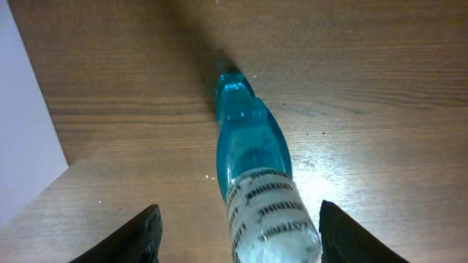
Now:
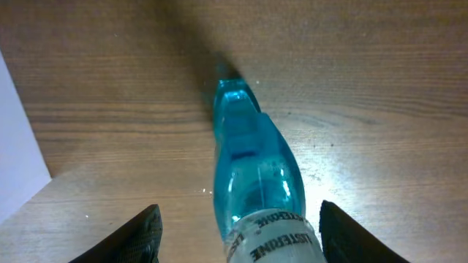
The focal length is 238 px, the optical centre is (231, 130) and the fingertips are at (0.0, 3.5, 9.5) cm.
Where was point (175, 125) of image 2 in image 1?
[180, 116]
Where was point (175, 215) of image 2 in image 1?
[180, 201]
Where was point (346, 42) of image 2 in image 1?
[333, 38]
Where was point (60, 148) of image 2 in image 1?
[77, 138]
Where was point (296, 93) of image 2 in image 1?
[289, 86]
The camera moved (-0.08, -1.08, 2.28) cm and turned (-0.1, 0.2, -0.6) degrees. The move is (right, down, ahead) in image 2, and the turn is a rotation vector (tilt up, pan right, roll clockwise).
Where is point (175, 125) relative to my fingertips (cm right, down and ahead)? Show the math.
Match in image 1: (180, 116)
Lens distortion: small
Without the rotation = (180, 116) rotated by (0.1, -0.2, 0.6) degrees = (179, 115)
Parallax in y = 115 - 125 = -10 px
Pixels from centre = 115 - 130 = -15 px
Depth = (focal length * move down - pixels from centre * move ahead) / parallax = (238 * (-1.08) - (-15) * 2.28) / (-10) = (-257.04 - (-34.2)) / (-10) = -222.84 / (-10) = 22.3 cm
Right of the camera = (x - centre x) * depth / focal length = (175 - 231) * 22.3 / 238 = -5.2 cm
Down from the camera = (y - centre y) * depth / focal length = (125 - 130) * 22.3 / 238 = -0.5 cm
From the fingertips = (right, down, depth) - fingertips = (-5.2, -0.5, 22.3) - (0.0, 3.5, 9.5) = (-5.2, -4.0, 12.8) cm
If I closed now, would that point be between the fingertips? no
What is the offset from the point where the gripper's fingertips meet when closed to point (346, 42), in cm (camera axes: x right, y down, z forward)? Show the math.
Match in image 1: (333, 38)
Lens distortion: small
Without the rotation = (333, 38) rotated by (0.1, -0.2, 0.6) degrees = (333, 39)
Parallax in x = 333 - 346 = -13 px
Pixels from centre = 333 - 231 = 102 px
Depth = (focal length * move right - pixels from centre * move ahead) / parallax = (238 * (-0.08) - 102 * 2.28) / (-13) = (-19.04 - 232.56) / (-13) = -251.6 / (-13) = 19.4 cm
Right of the camera = (x - centre x) * depth / focal length = (346 - 231) * 19.4 / 238 = 9.4 cm
Down from the camera = (y - centre y) * depth / focal length = (42 - 130) * 19.4 / 238 = -7.2 cm
From the fingertips = (right, down, depth) - fingertips = (9.4, -7.2, 19.4) - (0.0, 3.5, 9.5) = (9.4, -10.7, 9.9) cm
If I closed now, would that point be between the fingertips? no
